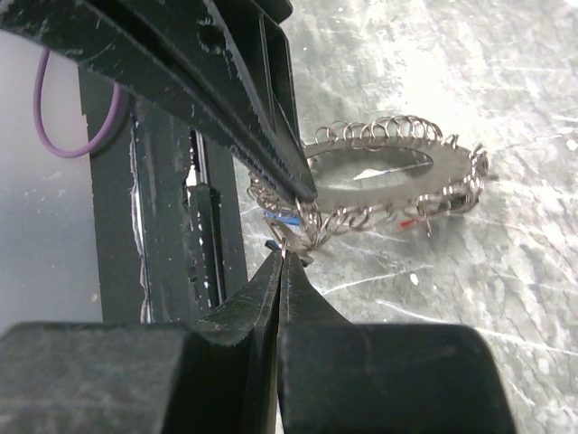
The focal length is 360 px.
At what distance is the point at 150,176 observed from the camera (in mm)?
339

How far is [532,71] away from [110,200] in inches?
14.87

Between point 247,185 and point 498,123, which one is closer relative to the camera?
point 498,123

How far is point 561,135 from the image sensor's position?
9.69 inches

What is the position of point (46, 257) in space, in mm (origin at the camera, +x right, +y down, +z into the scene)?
(-260, 44, 367)

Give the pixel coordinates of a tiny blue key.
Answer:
[287,220]

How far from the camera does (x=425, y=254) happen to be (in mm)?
264

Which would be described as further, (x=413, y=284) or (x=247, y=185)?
(x=247, y=185)

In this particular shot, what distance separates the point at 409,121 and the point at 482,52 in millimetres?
77

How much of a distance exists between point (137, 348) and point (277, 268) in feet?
0.292

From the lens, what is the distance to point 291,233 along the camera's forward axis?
0.506 feet

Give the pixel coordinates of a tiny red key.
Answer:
(409, 222)

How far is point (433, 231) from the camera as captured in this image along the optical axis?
0.865 feet

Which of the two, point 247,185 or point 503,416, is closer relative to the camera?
point 503,416

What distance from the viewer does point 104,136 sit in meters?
0.348

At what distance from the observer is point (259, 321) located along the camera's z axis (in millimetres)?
78

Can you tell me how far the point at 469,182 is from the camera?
0.571 ft

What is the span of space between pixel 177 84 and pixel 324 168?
0.151m

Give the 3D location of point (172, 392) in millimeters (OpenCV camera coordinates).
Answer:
(-11, 16, 31)
